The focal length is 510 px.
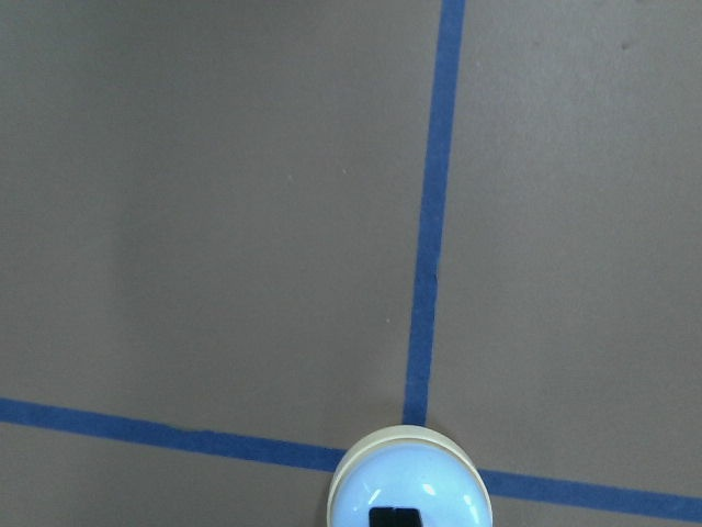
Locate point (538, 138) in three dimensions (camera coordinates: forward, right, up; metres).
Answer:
(0.213, 0.079, 0.052)

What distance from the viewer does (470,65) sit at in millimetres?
216

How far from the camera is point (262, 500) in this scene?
0.210m

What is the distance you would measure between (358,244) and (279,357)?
0.058 m

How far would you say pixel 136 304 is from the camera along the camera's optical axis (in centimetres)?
21.7

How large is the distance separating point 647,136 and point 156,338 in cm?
22.4

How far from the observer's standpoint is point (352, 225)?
0.704ft

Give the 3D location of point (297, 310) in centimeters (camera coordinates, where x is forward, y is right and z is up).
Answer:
(21.3, -2.3, -2.0)

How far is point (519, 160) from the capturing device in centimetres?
21.3

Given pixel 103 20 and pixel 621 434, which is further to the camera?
pixel 103 20

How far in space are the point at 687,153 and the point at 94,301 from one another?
25.8 cm

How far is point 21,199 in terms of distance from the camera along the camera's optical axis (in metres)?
0.222

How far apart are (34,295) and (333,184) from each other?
139 mm

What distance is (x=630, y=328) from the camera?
207mm

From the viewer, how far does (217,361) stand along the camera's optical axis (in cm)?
21.4

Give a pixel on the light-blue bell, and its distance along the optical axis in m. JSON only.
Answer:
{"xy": [406, 488], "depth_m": 0.177}
